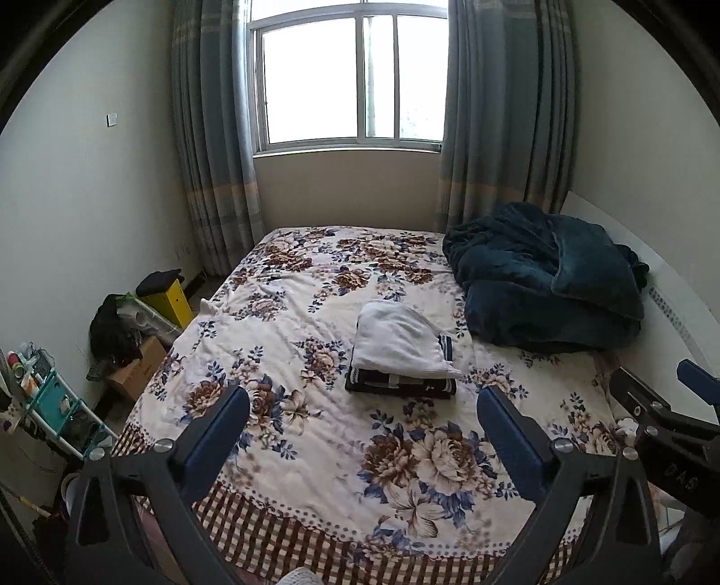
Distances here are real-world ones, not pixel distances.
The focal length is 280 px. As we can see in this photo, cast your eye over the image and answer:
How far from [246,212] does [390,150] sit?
113.8 cm

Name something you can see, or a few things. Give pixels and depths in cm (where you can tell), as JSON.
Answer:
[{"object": "folded white garment", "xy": [398, 344], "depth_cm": 76.5}, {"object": "black bag", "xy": [113, 333]}, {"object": "folded dark striped garment", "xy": [401, 387], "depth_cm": 75.5}, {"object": "floral bed", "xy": [315, 428], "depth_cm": 69.0}, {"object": "rumpled dark teal blanket", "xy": [549, 275], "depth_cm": 81.2}, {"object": "yellow box", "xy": [173, 302], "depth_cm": 153.9}]

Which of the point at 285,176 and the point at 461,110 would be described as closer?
the point at 461,110

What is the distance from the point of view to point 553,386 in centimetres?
75.7

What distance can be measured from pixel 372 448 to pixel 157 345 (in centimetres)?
146.1

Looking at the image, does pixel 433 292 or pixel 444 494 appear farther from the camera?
pixel 433 292

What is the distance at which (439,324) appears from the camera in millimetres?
1005

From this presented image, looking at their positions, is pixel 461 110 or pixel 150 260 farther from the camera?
pixel 150 260

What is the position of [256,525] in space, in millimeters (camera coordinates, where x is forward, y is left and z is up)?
(453, 237, -494)

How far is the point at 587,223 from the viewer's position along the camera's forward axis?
934 mm

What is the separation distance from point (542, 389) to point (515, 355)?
0.547ft

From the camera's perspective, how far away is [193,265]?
2100mm

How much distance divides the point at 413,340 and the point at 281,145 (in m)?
1.834

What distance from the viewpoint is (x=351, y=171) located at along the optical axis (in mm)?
1658

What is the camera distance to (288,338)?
955mm

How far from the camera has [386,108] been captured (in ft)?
4.894

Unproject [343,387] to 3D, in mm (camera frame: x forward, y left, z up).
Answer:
(799, 49, -231)

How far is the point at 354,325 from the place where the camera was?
1009 mm
